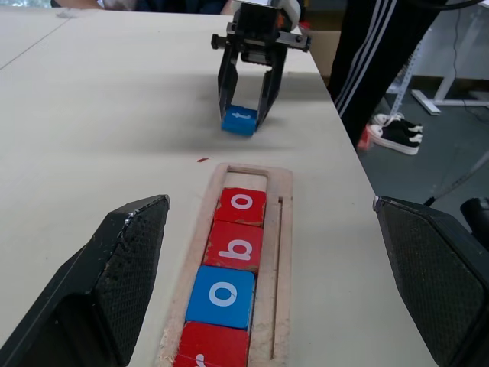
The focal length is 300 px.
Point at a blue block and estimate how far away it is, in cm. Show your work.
Position in the image: (221, 296)
Edge pixels: (192, 292), (251, 301)
Size in the image = √((251 - 192)² + (301 - 292)²) = 60 px
Actual size ≈ 3.1 cm
Depth = focal length · actual size / size in the image = 300 · 3.1 / 60 = 15.5 cm
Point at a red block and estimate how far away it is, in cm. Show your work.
Position in the image: (208, 345)
Edge pixels: (179, 344), (247, 344)
Size in the image = 247 - 179 = 68 px
Actual size ≈ 3.1 cm
Depth = focal length · actual size / size in the image = 300 · 3.1 / 68 = 13.7 cm
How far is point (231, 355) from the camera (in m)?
0.136
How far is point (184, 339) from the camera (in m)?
0.140
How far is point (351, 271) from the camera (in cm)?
18.1
